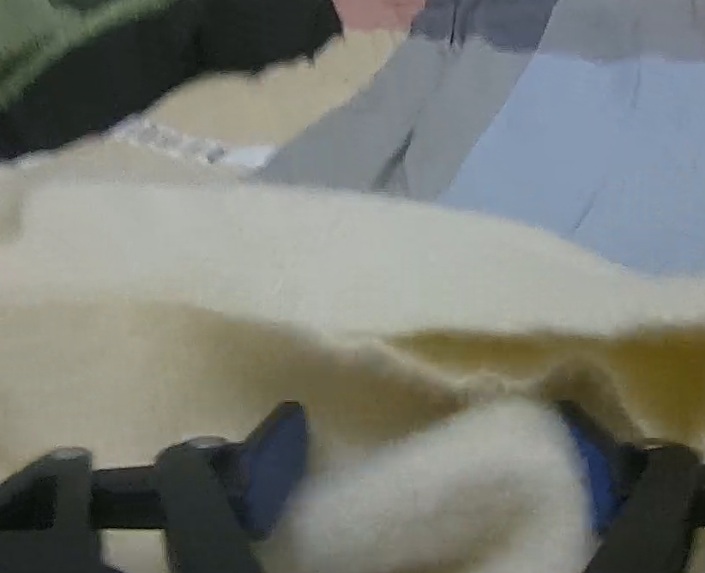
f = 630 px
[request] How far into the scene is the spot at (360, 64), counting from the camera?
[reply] 52.1 cm
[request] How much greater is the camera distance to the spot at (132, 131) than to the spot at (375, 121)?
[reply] 7.4 cm
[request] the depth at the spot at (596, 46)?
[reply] 45.8 cm
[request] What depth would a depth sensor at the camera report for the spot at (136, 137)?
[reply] 49.5 cm
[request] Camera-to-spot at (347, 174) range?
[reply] 38.0 cm
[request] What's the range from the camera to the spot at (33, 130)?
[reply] 51.5 cm
